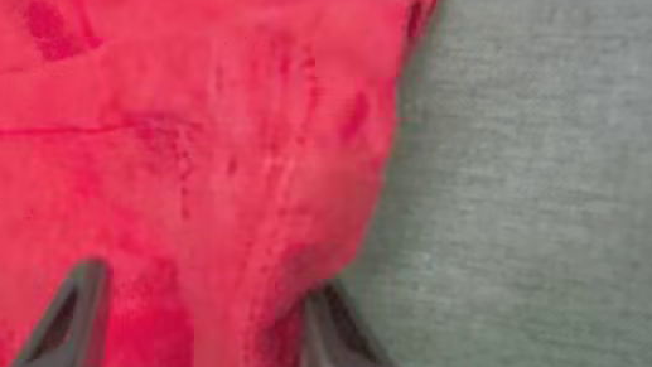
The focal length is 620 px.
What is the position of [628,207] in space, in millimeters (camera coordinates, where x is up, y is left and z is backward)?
(-5, -55, -128)

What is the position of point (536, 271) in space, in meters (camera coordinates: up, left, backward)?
(-0.017, -0.039, -0.128)

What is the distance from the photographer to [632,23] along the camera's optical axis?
13.5 centimetres

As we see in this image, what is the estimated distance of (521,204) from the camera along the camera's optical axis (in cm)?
13.0

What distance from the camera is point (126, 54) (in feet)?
0.419

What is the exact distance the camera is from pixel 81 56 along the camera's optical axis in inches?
5.34

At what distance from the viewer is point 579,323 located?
12.5cm

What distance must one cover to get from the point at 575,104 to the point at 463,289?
0.042 meters

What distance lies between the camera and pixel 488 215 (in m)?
0.130

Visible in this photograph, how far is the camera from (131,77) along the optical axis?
12.6 cm

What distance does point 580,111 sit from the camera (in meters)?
0.132

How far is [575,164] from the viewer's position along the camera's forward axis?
130 mm

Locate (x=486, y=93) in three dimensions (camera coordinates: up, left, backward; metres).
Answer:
(0.018, -0.031, -0.134)
